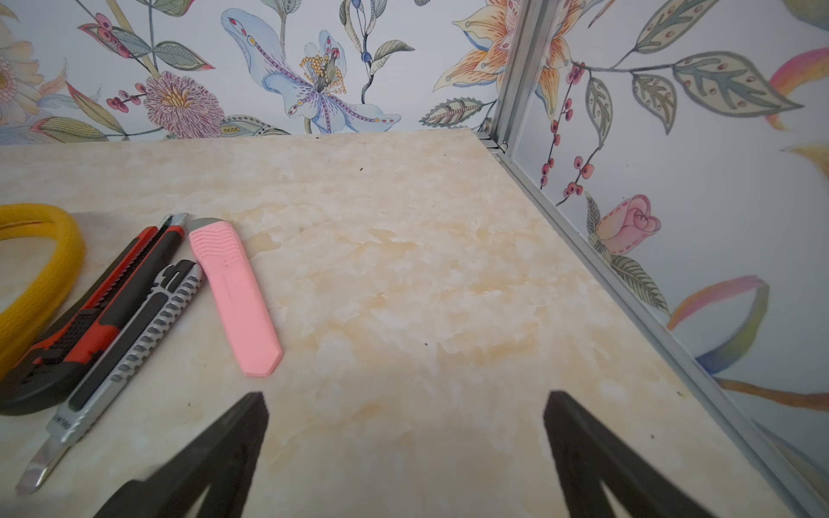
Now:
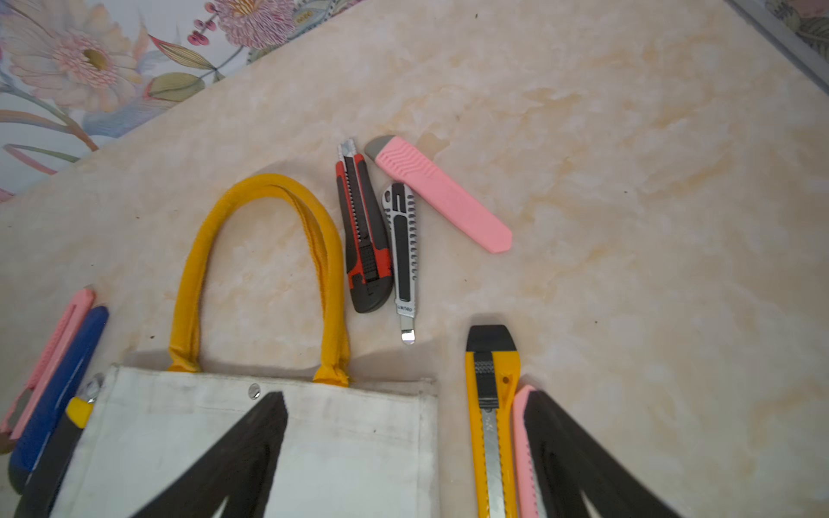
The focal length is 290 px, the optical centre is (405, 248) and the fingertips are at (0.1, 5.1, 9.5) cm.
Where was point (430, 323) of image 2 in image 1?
[88, 462]
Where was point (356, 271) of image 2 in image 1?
[45, 343]
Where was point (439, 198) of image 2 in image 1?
[222, 291]
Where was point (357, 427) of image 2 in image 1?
out of view
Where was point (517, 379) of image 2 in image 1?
out of view
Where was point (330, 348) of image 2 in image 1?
out of view
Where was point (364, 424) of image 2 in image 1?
out of view
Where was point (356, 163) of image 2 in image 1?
[166, 232]
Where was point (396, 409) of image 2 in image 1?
out of view
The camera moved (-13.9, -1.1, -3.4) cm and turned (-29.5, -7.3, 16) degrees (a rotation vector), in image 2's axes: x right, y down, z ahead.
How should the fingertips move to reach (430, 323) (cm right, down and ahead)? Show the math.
Same point in image 1: (88, 462)
Lens distortion: small
Corrected for the turn = (88, 462) rotated by (29.5, 7.3, -16) degrees = (246, 323)
Disparity in x = 246 − 430 = -184 px
Pixels from centre = 246 − 405 = -159 px
Depth = (focal length × move right − pixels from centre × move ahead) / disparity = (290 × (-13.9) − (-159) × (-3.4)) / (-184) = (-4031 − 540.6) / (-184) = -4571.6 / (-184) = 24.8 cm
Right of the camera ≈ 2.2 cm
Down from the camera ≈ 6.0 cm
From the fingertips = (right, down, depth) − fingertips = (2.2, 6.0, 24.8) − (0.1, 5.1, 9.5) = (2.1, 0.9, 15.3) cm
Between the fingers? no
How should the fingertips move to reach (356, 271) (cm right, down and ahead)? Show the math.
Same point in image 1: (45, 343)
Lens distortion: small
Corrected for the turn = (45, 343) rotated by (29.5, 7.3, -16) degrees = (165, 261)
Disparity in x = 165 − 356 = -191 px
Pixels from centre = 165 − 405 = -240 px
Depth = (focal length × move right − pixels from centre × move ahead) / disparity = (290 × (-13.9) − (-240) × (-3.4)) / (-191) = (-4031 − 816) / (-191) = -4847 / (-191) = 25.4 cm
Right of the camera ≈ -4.3 cm
Down from the camera ≈ 1.8 cm
From the fingertips = (right, down, depth) − fingertips = (-4.3, 1.8, 25.4) − (0.1, 5.1, 9.5) = (-4.4, -3.3, 15.9) cm
Between the fingers? no
